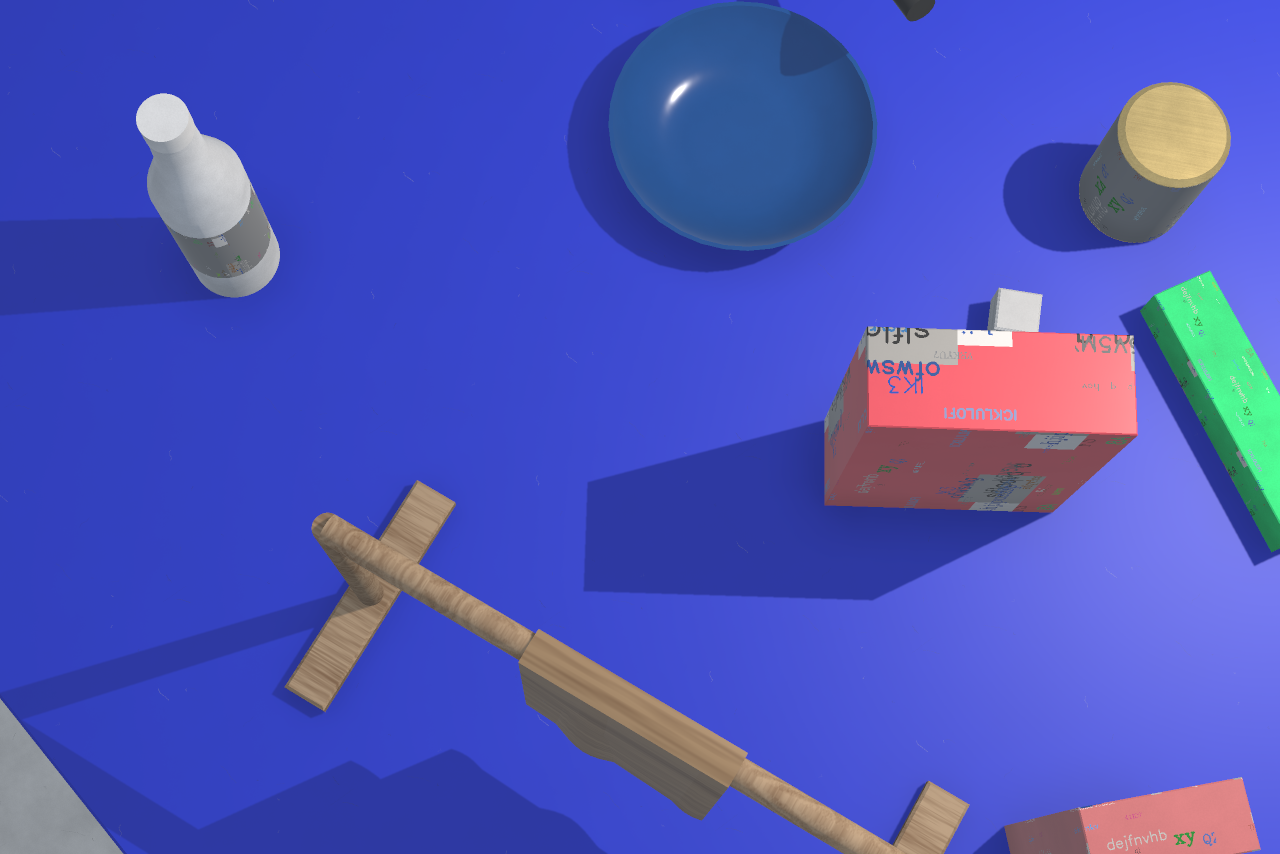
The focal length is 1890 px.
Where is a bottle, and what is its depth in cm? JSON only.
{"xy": [206, 201], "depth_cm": 114.9}
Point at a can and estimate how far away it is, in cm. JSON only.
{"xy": [1154, 162], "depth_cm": 121.9}
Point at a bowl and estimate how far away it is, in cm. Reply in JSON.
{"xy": [743, 126], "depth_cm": 133.3}
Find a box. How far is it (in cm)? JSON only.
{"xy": [977, 418], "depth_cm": 107.0}
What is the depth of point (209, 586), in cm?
124.5
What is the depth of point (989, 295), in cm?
130.9
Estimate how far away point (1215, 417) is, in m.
1.263
